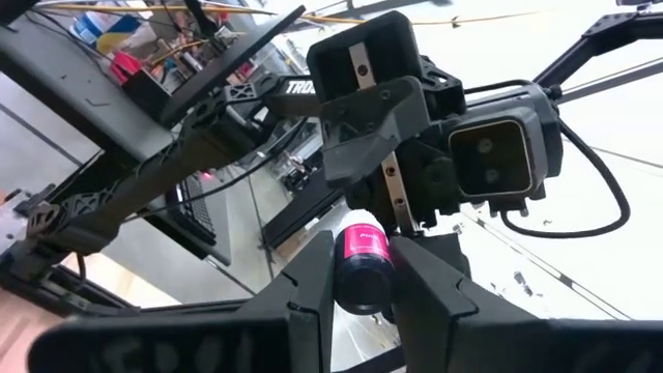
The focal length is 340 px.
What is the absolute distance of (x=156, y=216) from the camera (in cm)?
85.5

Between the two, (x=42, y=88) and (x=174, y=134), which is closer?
(x=42, y=88)

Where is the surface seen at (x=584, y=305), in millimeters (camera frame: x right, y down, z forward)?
(2204, 1016, 2922)

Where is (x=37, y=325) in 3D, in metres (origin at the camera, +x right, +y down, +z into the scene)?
(-0.418, 0.192, 0.469)

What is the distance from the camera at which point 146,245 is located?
7.355ft

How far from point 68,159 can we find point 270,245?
231.1 centimetres

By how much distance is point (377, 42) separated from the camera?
7.44 inches

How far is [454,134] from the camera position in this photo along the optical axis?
20.6 centimetres

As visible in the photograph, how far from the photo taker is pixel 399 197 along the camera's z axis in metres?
0.21

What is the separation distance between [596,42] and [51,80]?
3.643 feet

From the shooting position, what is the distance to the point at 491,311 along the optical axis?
0.199 feet

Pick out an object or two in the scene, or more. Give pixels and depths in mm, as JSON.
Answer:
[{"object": "small food coloring bottle", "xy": [362, 247], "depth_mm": 99}]

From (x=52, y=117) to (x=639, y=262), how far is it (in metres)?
4.77

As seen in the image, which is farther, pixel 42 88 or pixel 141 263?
pixel 141 263

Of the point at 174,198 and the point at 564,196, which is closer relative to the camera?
the point at 174,198

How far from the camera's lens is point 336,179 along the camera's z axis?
5.23 inches

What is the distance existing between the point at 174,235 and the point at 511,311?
95.9 cm

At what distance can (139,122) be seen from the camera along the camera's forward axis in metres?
0.91
